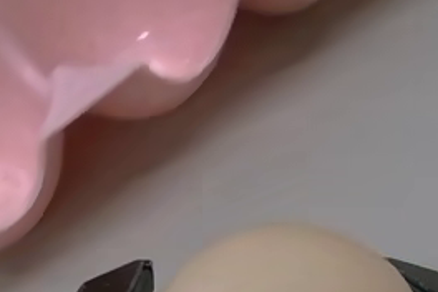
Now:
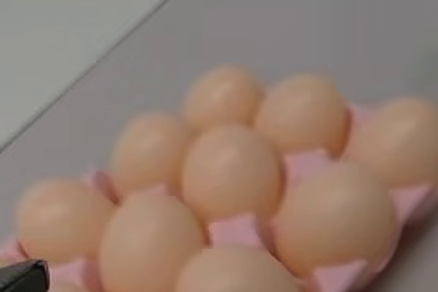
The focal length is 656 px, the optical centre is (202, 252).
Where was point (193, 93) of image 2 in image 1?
out of view
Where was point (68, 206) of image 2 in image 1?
out of view
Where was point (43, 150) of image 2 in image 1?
out of view
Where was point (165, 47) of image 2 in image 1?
out of view
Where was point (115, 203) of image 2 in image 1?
out of view
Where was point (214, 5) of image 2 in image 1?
out of view
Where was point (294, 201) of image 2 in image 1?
out of view
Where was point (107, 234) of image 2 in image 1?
out of view
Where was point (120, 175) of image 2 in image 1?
out of view
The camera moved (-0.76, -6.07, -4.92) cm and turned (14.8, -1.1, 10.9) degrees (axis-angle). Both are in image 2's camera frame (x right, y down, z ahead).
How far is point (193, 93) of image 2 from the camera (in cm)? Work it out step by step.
Match in image 1: out of view, so can't triangulate
Depth by eye ≈ 29.2 cm
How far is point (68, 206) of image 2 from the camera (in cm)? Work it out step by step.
Match in image 1: out of view, so can't triangulate
Depth by eye ≈ 24.9 cm
